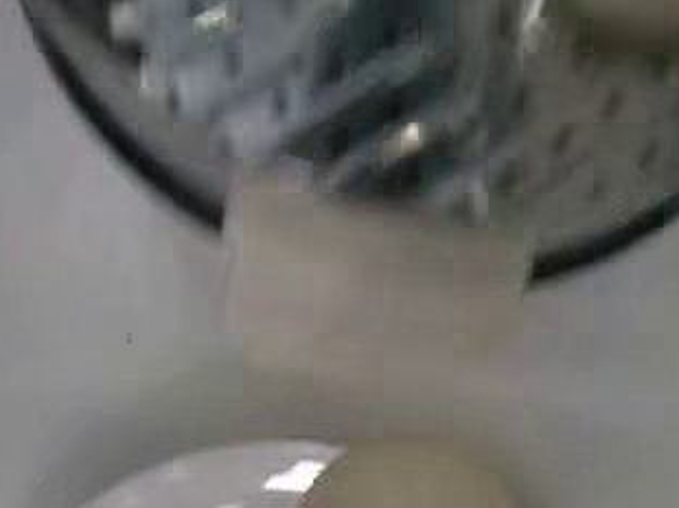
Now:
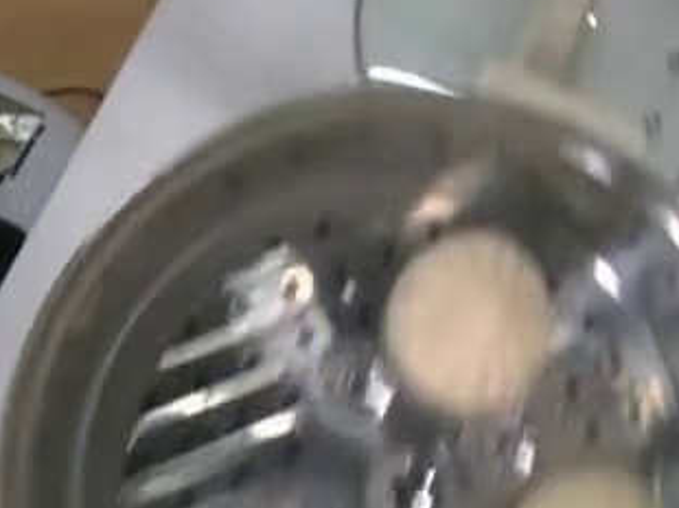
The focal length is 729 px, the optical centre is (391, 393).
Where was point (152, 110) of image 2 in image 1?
out of view
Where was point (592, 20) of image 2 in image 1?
out of view
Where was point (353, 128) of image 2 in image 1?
out of view
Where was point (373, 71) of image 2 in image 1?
out of view
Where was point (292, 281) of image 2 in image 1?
out of view
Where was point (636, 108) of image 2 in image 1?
out of view
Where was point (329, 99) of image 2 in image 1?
out of view
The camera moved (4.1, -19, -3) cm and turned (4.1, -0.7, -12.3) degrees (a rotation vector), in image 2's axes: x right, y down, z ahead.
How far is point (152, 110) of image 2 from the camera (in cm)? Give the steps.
Same point in image 1: out of view, so can't triangulate
Estimated depth ≈ 49.4 cm
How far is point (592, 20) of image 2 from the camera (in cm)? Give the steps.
Same point in image 1: out of view, so can't triangulate
Estimated depth ≈ 54.2 cm
